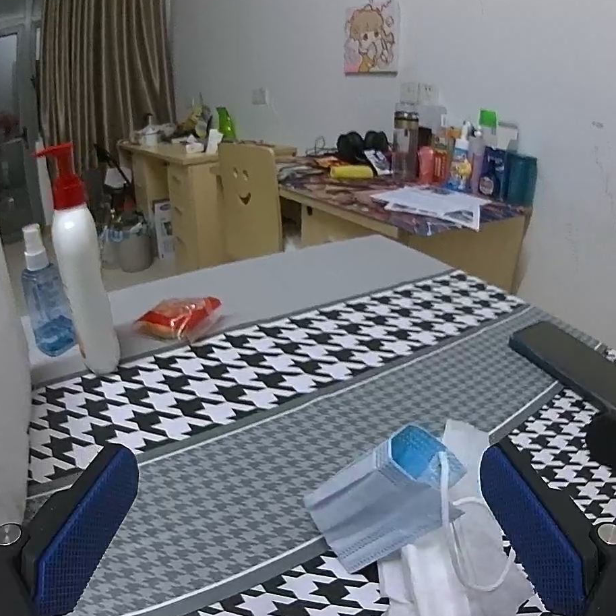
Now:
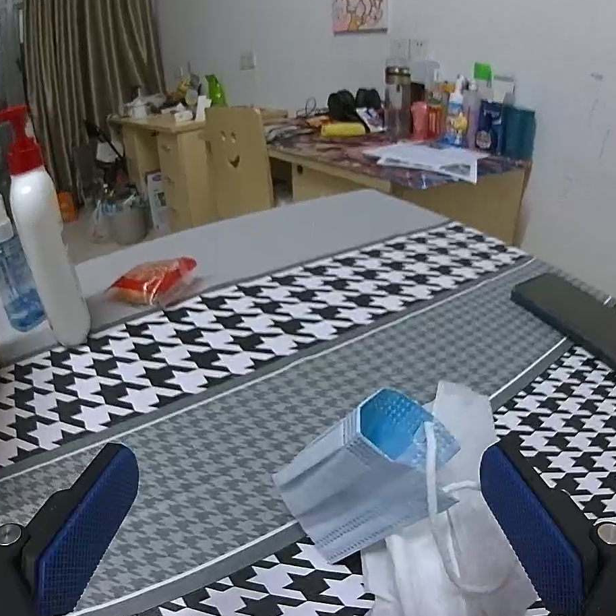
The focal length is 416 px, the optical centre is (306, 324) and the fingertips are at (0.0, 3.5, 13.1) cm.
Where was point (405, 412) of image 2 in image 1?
[423, 444]
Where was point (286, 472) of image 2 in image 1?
[318, 493]
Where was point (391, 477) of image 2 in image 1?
[411, 495]
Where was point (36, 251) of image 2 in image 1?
[76, 283]
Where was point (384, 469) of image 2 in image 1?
[407, 488]
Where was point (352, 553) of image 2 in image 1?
[370, 563]
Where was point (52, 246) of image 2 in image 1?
[92, 280]
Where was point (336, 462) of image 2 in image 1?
[367, 482]
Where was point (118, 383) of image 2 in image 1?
[150, 412]
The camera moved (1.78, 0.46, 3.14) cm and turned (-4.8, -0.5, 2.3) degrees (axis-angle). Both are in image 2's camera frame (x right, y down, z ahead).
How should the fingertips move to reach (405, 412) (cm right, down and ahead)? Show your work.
Same point in image 1: (423, 444)
Lens distortion: too large to triangulate
Estimated depth ≈ 11.5 cm
Right of the camera = (x - centre x) · depth / focal length = (405 - 306) · 11.5 / 416 = 2.7 cm
Down from the camera = (y - centre y) · depth / focal length = (412 - 324) · 11.5 / 416 = 2.4 cm
Offset = (right, down, depth) - fingertips = (2.7, 2.4, 11.5) - (0.0, 3.5, 13.1) = (2.7, -1.1, -1.6) cm
Would the fingertips close on that exact spot? maybe
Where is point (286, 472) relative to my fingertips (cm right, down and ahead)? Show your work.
Same point in image 1: (318, 493)
Lens distortion: small
Corrected for the turn = (318, 493) rotated by (4.8, 0.5, -2.3) degrees = (327, 453)
Parallax in x = 327 - 286 = 41 px
Pixels from centre = 327 - 306 = 21 px
Depth = (focal length · move right - pixels from centre · move ahead) / parallax = (416 · 1.78 - 21 · 3.14) / 41 = (740.48 - 65.94) / 41 = 674.54 / 41 = 16.5 cm
Right of the camera ≈ -0.8 cm
Down from the camera ≈ 6.1 cm
Offset = (right, down, depth) - fingertips = (-0.8, 6.1, 16.5) - (0.0, 3.5, 13.1) = (-0.8, 2.6, 3.4) cm
Would the fingertips close on that exact spot? no
